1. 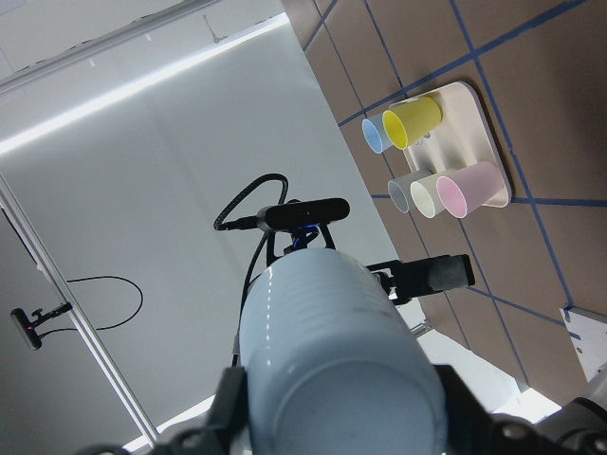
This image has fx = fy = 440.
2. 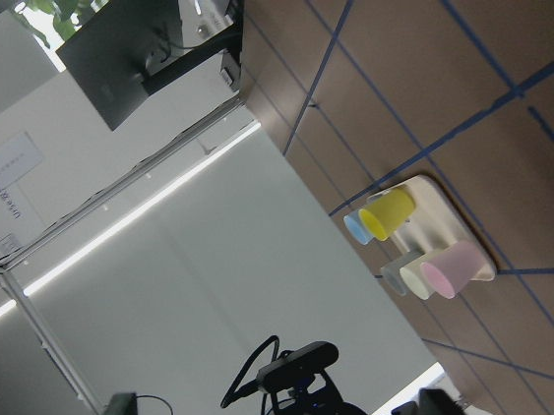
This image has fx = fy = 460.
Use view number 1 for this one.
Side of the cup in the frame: right.
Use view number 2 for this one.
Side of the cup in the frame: right.
